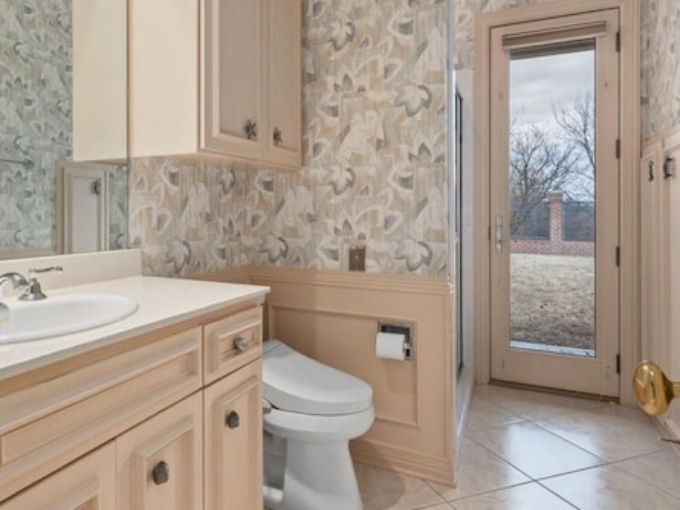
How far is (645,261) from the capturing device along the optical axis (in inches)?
100

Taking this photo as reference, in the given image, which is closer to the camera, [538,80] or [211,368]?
[211,368]

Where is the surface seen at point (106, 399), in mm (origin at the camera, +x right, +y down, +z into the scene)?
(-434, 265, 839)

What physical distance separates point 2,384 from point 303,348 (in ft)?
5.18

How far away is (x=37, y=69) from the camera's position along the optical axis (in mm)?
1283

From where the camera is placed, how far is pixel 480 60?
284 cm

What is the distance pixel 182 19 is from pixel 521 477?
2217 mm

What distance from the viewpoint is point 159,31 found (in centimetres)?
143

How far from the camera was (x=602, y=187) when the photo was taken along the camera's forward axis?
2687mm

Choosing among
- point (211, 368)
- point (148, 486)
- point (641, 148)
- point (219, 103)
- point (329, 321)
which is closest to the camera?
point (148, 486)

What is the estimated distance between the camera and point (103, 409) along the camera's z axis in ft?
2.74

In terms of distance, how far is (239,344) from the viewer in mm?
1227

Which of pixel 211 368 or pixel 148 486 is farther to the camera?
pixel 211 368

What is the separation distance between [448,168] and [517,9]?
158 cm

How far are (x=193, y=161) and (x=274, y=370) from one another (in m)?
0.88

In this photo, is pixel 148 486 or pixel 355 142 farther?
pixel 355 142

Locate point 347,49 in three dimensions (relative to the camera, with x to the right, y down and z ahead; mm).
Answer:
(33, -935, 1985)

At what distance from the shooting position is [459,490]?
190 centimetres

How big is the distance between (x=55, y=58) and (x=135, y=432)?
1142 millimetres

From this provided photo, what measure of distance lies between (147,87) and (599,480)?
92.9 inches

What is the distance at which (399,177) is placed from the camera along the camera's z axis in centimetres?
194

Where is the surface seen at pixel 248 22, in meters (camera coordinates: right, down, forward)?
(-0.34, -0.87, 1.61)

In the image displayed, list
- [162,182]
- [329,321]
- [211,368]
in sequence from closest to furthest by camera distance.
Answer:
[211,368]
[162,182]
[329,321]
